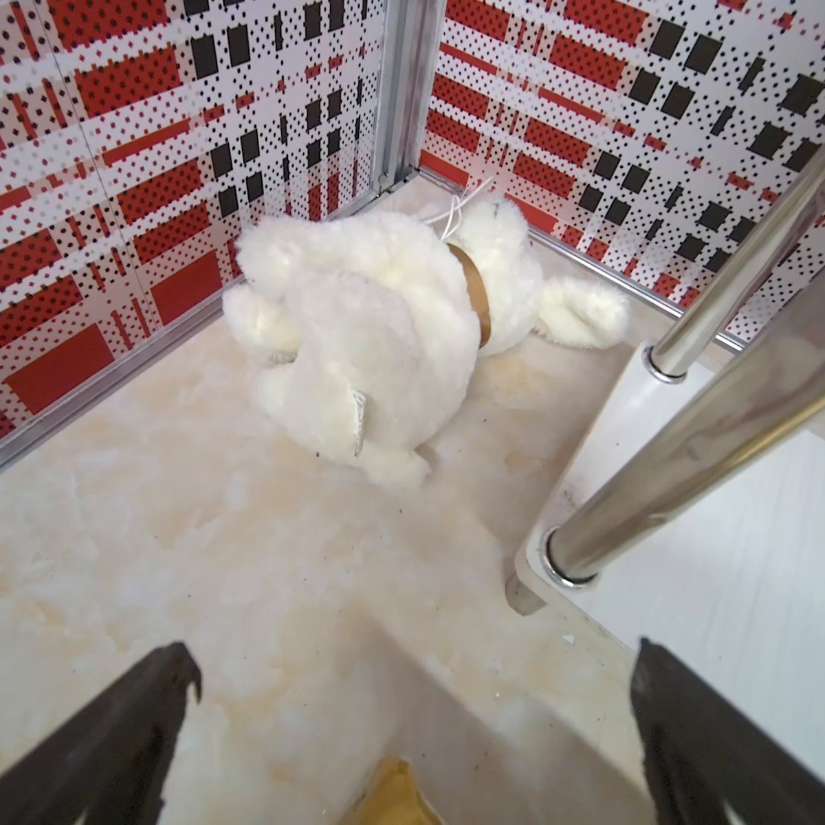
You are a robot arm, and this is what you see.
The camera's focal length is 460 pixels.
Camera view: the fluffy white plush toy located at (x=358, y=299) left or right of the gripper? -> Left.
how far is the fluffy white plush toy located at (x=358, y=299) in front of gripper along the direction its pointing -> Approximately 17.0 cm.
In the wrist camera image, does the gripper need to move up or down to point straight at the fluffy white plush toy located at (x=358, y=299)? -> Up.
